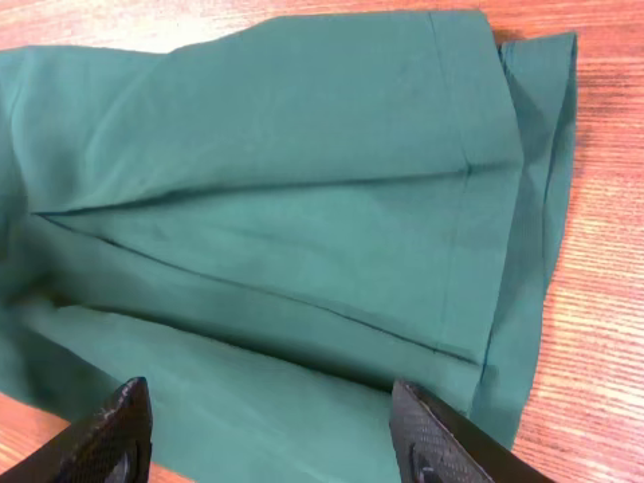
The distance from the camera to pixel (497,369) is 203 mm.
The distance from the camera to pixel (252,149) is 231 mm.
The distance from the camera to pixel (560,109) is 191 mm.
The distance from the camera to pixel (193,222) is 251 mm.
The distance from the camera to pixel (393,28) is 209 mm.
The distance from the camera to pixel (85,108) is 271 mm.
